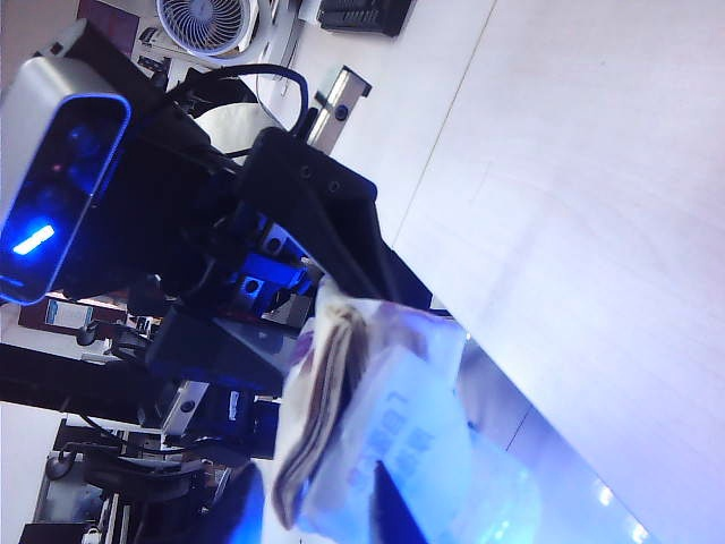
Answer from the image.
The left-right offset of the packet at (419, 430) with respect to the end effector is 0.019 meters to the right.
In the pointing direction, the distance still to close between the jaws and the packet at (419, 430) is 0.012 meters.
